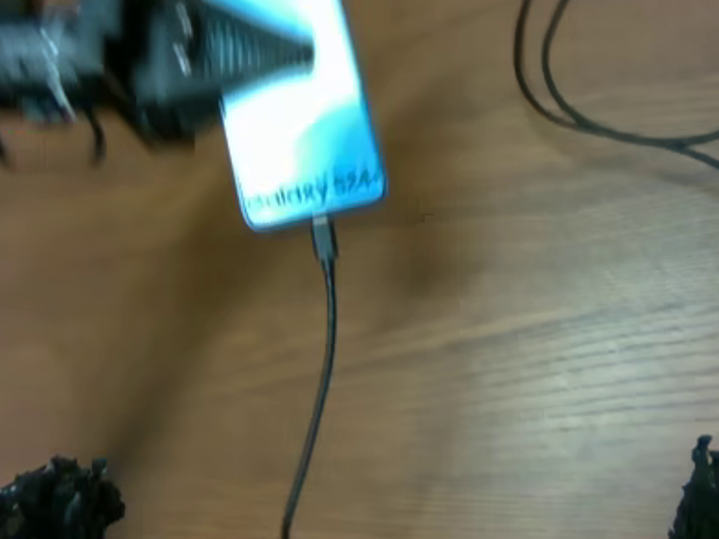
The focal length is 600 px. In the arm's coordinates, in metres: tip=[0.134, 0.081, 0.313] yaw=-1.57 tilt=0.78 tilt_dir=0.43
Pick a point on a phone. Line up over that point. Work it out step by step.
Phone: at (304, 155)
Where the gripper would land: (590, 450)
Offset right in the image ≈ -0.119 m
Offset up in the image ≈ 0.153 m
Image right, in the arm's axes = (cos(yaw), sin(yaw)) = (cos(-1.57), sin(-1.57)) = (0.001, -1.000)
Image up, in the arm's axes = (-sin(yaw), cos(yaw)) = (1.000, 0.001)
Move = offset right × image right + offset up × image up = -0.119 × (0.001, -1.000) + 0.153 × (1.000, 0.001) = (0.153, 0.119) m
Target = tip + move = (0.134, 0.081) + (0.153, 0.119) = (0.287, 0.200) m
Length of the move = √(0.153² + 0.119²) = 0.194 m
Lined up to begin with (within 0.02 m)? 0.194 ≥ 0.02, so no
